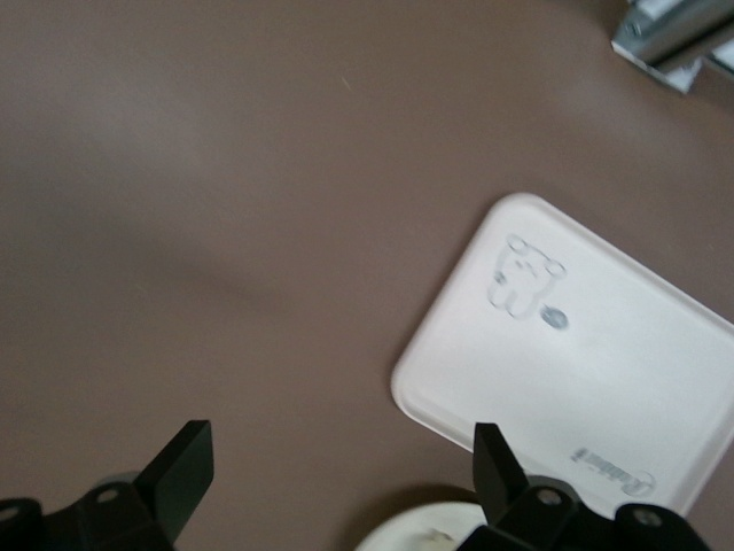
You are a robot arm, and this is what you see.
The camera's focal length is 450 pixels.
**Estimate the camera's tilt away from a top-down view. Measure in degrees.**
5

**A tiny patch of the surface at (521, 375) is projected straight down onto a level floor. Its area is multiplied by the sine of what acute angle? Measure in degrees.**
89

